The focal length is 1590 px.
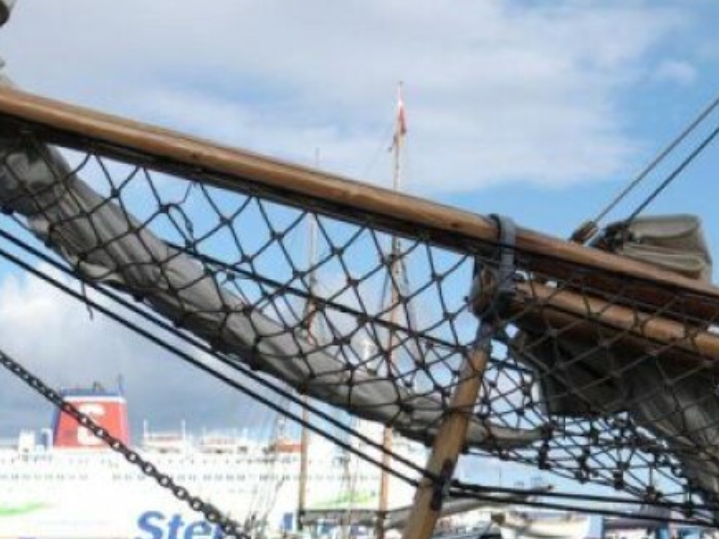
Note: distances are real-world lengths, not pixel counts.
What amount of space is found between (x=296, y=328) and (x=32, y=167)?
1.28m

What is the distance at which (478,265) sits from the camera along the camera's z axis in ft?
22.2

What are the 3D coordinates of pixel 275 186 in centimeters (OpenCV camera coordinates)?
(-34, -34, 647)

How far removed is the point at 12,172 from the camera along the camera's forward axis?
6.36 metres

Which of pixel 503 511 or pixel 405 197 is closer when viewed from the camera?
pixel 405 197

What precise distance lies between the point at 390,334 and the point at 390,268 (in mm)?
285

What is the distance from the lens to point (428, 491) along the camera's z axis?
6.66 m

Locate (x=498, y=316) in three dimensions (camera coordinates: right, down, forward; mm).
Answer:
(580, 198, 6692)

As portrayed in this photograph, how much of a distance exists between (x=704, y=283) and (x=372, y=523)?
1553 inches

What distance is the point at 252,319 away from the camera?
658cm

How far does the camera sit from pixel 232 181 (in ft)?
21.3

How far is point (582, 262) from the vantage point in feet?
22.1

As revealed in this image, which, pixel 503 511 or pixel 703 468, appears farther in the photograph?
pixel 503 511

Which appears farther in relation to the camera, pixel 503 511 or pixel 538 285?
pixel 503 511

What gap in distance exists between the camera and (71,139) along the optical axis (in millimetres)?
6340

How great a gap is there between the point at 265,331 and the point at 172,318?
1.29 ft

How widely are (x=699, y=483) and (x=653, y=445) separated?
0.95 ft

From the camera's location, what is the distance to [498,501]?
7233mm

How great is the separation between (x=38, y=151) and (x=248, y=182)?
0.86m

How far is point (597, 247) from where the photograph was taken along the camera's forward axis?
23.7 feet

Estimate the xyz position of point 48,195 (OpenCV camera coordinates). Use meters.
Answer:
(-1.27, -0.30, 6.42)
